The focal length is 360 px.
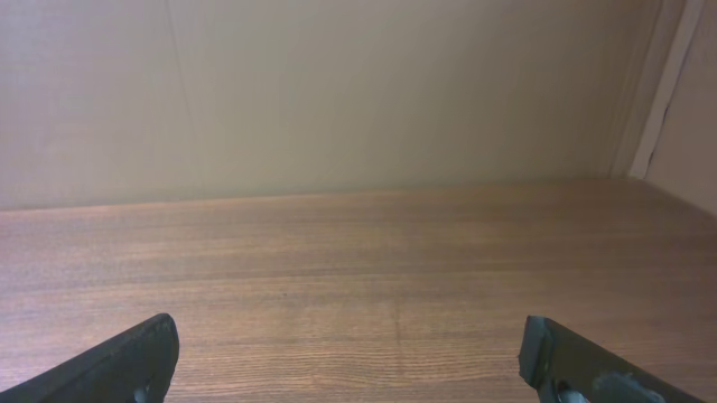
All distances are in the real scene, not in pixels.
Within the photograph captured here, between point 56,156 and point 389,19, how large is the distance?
1.902 ft

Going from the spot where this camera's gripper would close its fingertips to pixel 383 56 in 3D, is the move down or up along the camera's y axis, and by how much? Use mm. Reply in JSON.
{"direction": "up", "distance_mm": 255}

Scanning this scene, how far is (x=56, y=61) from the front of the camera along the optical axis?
53.3 cm

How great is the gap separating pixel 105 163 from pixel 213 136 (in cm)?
19.2

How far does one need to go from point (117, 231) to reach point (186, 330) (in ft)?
0.91

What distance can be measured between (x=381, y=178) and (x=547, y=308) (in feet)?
1.14

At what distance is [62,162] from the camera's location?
599mm

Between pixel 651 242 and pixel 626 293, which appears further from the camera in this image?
pixel 651 242

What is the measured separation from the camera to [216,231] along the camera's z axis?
0.52 metres

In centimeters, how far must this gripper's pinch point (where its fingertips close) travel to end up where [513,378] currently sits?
25.6

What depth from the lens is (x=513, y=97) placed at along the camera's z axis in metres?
0.59

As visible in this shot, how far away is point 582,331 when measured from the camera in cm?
33.0

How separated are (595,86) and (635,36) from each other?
3.37 inches

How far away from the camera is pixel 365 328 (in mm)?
344

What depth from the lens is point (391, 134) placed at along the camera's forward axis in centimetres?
60.7

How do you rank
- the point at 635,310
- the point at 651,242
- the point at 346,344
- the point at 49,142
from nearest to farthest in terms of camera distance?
the point at 346,344, the point at 635,310, the point at 651,242, the point at 49,142

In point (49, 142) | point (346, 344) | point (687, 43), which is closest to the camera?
point (346, 344)

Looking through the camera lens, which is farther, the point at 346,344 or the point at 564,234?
the point at 564,234

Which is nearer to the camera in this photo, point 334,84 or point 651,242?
point 651,242

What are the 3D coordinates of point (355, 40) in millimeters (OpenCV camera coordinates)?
(1, -239, 541)

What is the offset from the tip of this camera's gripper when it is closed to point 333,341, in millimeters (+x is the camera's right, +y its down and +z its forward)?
(-20, 94, 237)

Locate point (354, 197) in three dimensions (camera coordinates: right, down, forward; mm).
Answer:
(-1, -5, 610)

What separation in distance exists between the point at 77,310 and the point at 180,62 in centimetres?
36.4

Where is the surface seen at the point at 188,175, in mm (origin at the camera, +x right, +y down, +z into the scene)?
(-285, -44, 620)

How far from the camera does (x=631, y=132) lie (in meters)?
0.61

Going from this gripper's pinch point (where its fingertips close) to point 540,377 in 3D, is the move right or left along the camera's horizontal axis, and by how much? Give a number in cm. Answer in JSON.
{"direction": "right", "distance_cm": 4.5}

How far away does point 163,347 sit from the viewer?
87 millimetres
